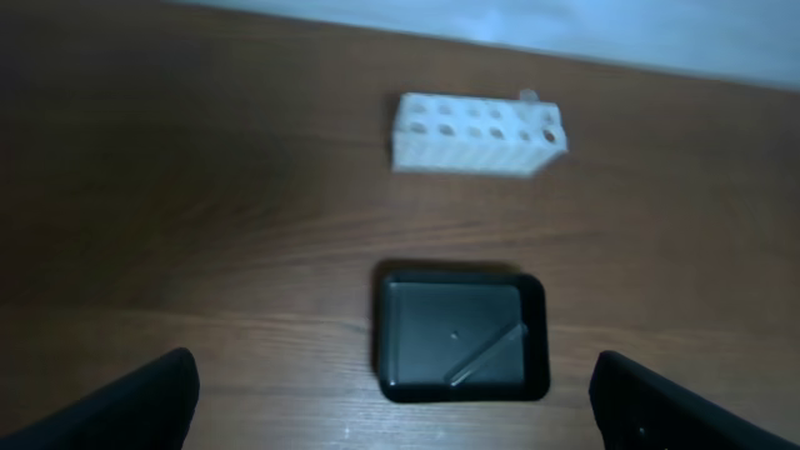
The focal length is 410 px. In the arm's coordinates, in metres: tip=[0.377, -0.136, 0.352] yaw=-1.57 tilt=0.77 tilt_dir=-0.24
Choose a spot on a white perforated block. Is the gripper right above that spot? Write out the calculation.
White perforated block: pixel (468, 135)
Where the gripper would land: (335, 347)
Error right in the picture ≈ 0.124 m
Error up in the picture ≈ 0.225 m
Picture right, in the arm's axes = (cos(yaw), sin(yaw)) = (cos(-1.57), sin(-1.57)) = (0.001, -1.000)
Picture up, in the arm's axes = (-sin(yaw), cos(yaw)) = (1.000, 0.001)
Move = error right · picture right + error up · picture up = 0.124 · (0.001, -1.000) + 0.225 · (1.000, 0.001) = (0.225, -0.124) m
Target = tip + move = (0.377, -0.136) + (0.225, -0.124) = (0.602, -0.260) m
Distance to move = √(0.225² + (-0.124)²) = 0.257 m
Lined up (within 0.02 m)? 0.257 ≥ 0.02, so no
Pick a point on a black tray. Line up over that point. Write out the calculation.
Black tray: pixel (463, 323)
Where the gripper would land: (335, 347)
Error right in the picture ≈ 0.144 m
Error up in the picture ≈ 0.031 m
Picture right, in the arm's axes = (cos(yaw), sin(yaw)) = (cos(-1.57), sin(-1.57)) = (0.001, -1.000)
Picture up, in the arm's axes = (-sin(yaw), cos(yaw)) = (1.000, 0.001)
Move = error right · picture right + error up · picture up = 0.144 · (0.001, -1.000) + 0.031 · (1.000, 0.001) = (0.031, -0.144) m
Target = tip + move = (0.377, -0.136) + (0.031, -0.144) = (0.408, -0.280) m
Distance to move = √(0.031² + (-0.144)²) = 0.147 m
Lined up already (within 0.02 m)? 0.147 ≥ 0.02, so no
